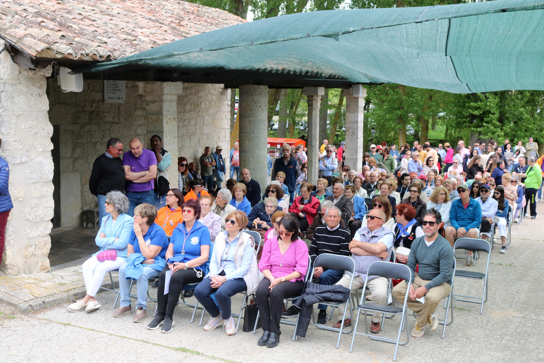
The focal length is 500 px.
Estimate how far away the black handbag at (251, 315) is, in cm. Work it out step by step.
Edge pixels: (251, 304), (251, 331)
Physical size: about 25.8 cm
Apparent size = 331 - 304 = 27 px
Depth = focal length * physical size / apparent size = 500 * 25.8 / 27 = 477.8 cm
